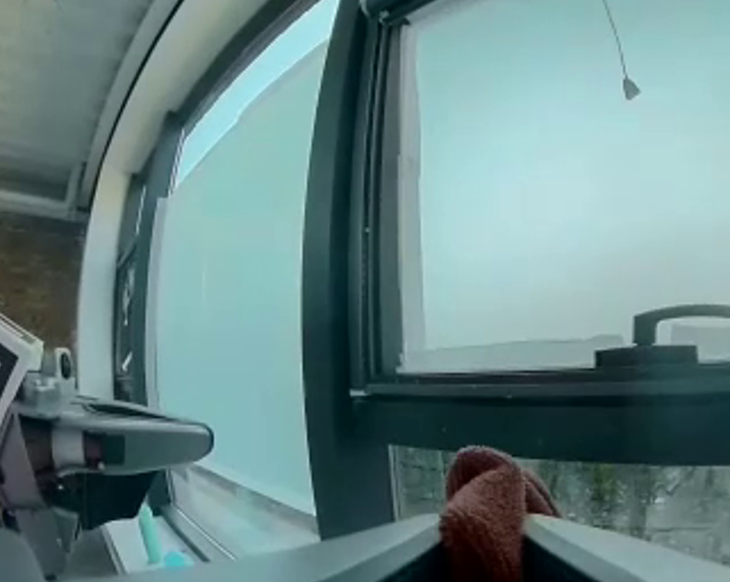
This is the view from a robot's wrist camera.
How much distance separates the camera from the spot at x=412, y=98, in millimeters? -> 662 mm
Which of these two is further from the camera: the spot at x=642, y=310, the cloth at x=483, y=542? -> The spot at x=642, y=310
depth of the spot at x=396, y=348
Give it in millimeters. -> 576 mm
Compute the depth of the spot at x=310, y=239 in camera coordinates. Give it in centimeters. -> 62.2 cm
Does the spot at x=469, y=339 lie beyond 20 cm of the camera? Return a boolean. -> True
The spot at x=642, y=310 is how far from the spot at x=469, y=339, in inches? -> 9.9 in
